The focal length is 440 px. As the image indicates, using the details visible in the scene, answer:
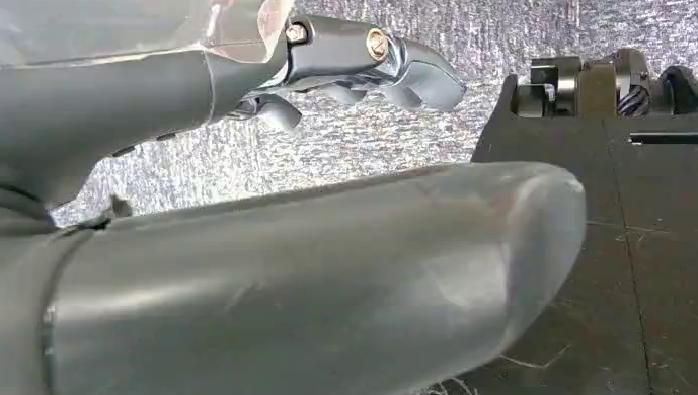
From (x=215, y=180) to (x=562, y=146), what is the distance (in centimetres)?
71.5

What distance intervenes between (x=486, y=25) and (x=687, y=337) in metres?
0.571

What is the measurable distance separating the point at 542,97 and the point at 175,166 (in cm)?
73.2

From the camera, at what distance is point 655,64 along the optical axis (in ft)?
1.734

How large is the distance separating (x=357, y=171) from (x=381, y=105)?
0.108 meters

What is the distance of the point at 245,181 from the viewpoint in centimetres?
77.8

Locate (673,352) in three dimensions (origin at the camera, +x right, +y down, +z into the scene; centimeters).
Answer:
(6.8, 3.3, 9.1)

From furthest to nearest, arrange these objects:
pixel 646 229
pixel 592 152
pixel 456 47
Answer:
1. pixel 456 47
2. pixel 592 152
3. pixel 646 229

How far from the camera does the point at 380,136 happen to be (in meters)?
0.672

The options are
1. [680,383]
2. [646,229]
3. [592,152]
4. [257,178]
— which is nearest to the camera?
[680,383]

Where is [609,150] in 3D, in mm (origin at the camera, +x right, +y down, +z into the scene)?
(91, -16, 154)

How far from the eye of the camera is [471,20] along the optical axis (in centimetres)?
59.6

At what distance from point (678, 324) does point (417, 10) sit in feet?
1.968

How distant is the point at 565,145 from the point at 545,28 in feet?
1.579

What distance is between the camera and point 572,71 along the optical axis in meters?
0.213

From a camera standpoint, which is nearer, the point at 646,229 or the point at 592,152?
the point at 646,229

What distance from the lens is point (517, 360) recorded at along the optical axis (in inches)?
3.82

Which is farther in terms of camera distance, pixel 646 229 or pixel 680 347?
pixel 646 229

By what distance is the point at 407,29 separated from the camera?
2.066ft

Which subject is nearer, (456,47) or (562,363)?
(562,363)

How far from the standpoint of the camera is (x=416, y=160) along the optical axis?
656 mm

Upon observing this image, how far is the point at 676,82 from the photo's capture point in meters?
0.207

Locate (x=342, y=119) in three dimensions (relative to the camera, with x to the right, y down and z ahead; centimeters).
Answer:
(-1.0, -12.2, 68.9)
